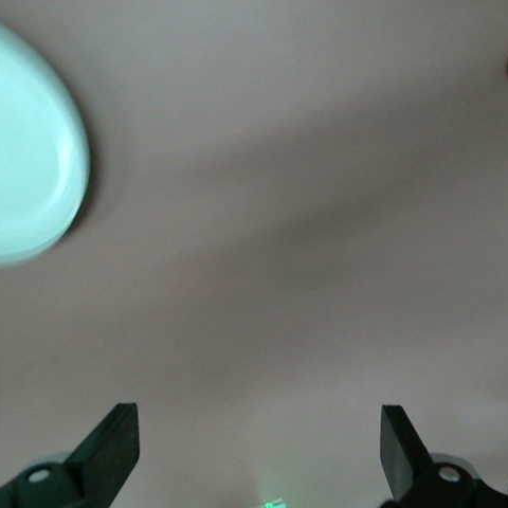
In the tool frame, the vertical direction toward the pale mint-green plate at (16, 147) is up.
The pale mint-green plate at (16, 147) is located 325 mm from the end effector's fingertips.
